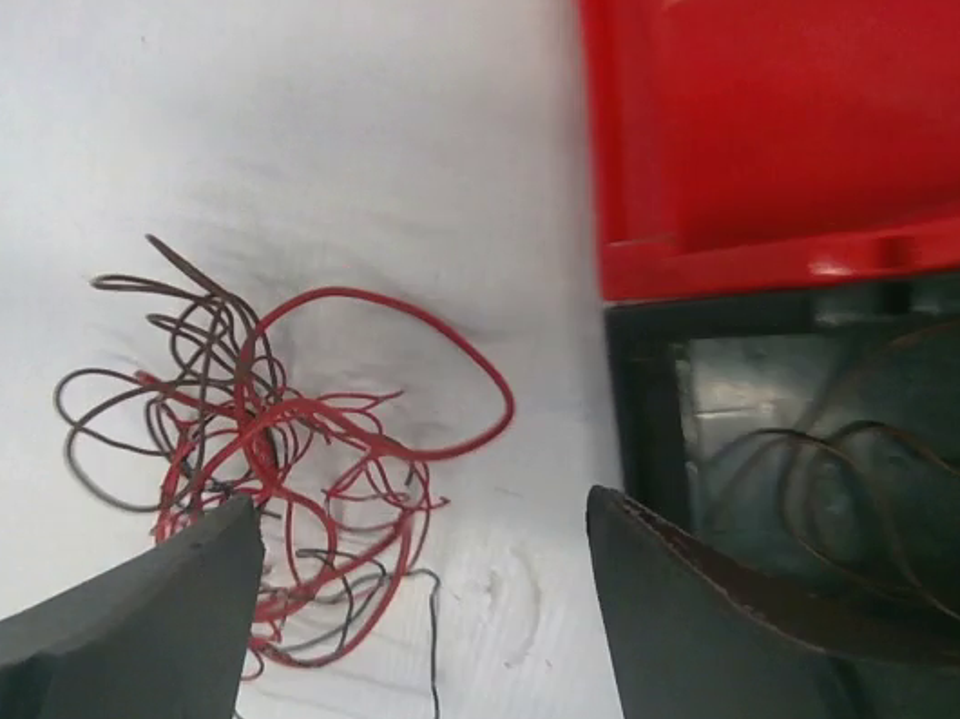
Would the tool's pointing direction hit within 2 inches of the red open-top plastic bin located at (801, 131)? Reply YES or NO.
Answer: NO.
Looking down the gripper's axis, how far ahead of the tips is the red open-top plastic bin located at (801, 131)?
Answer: Estimated 4.9 inches.
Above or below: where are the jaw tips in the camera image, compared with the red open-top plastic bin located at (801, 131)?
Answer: In the camera image, the jaw tips are below the red open-top plastic bin located at (801, 131).
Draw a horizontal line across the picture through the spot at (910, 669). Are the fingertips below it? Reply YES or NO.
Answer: NO.
